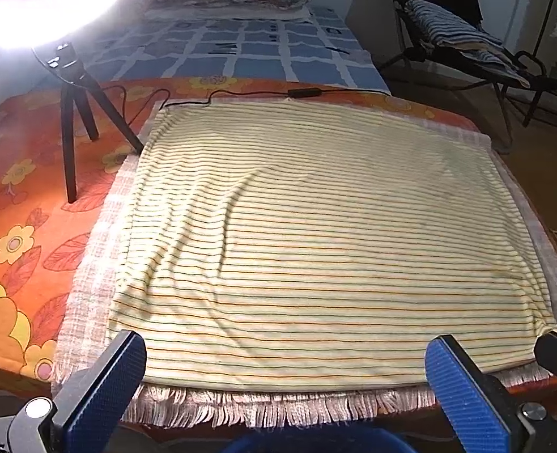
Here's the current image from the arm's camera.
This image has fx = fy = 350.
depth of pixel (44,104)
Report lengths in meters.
0.627 m
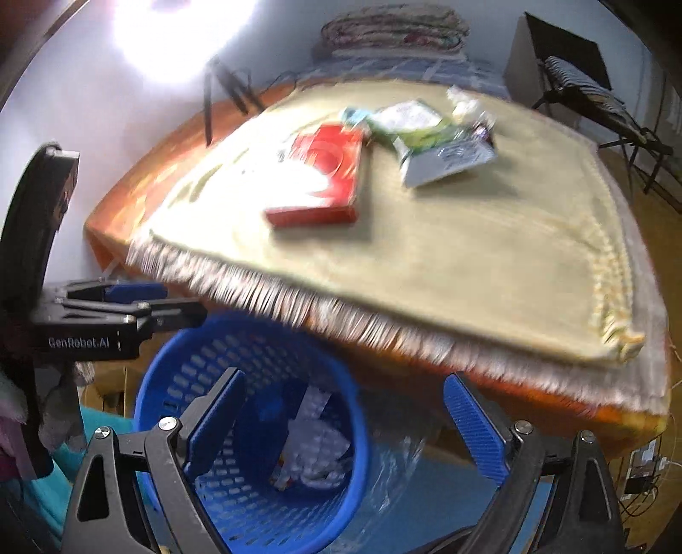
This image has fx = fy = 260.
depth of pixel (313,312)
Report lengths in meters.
0.174 m
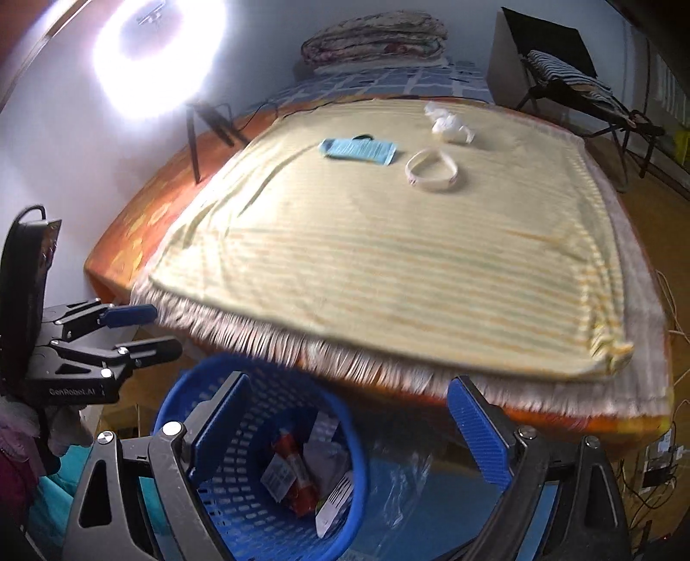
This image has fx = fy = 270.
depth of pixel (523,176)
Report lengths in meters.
0.242 m
